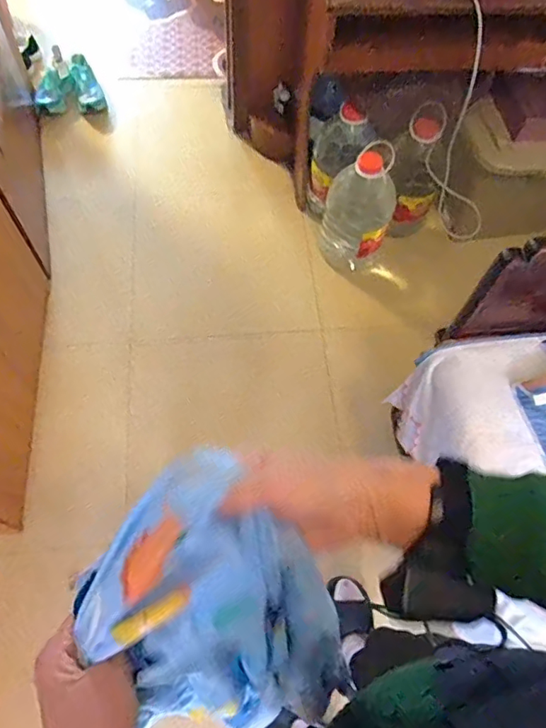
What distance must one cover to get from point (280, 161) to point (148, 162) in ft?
1.777

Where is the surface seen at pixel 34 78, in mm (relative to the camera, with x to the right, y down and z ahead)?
(-1043, -1247, 2265)

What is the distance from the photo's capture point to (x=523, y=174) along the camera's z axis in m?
1.668

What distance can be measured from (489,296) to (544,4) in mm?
1023

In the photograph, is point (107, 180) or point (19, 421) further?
point (107, 180)

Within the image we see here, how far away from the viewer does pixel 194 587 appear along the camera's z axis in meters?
0.314

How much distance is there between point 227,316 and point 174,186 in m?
0.632

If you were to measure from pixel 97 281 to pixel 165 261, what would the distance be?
0.255m

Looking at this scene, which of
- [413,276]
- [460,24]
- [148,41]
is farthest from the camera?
[148,41]

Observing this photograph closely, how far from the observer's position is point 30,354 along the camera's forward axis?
4.842 feet

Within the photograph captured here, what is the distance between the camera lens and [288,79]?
190.5 centimetres

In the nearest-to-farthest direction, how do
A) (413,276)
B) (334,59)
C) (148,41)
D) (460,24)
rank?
1. (460,24)
2. (334,59)
3. (413,276)
4. (148,41)

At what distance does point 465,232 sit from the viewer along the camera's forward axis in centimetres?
177.6

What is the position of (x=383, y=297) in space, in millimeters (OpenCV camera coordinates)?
(396, -239, 1853)

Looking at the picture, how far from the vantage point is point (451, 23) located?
137.0cm

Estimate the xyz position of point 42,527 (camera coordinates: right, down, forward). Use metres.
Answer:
(-0.652, 0.464, 1.469)

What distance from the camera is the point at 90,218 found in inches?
81.18

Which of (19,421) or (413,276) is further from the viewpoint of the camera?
(413,276)

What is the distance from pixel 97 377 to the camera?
1.639m

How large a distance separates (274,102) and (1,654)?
202.1 cm

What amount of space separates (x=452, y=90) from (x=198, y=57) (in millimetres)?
1476

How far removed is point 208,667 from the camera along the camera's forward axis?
36.8 cm

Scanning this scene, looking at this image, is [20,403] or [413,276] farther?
[413,276]
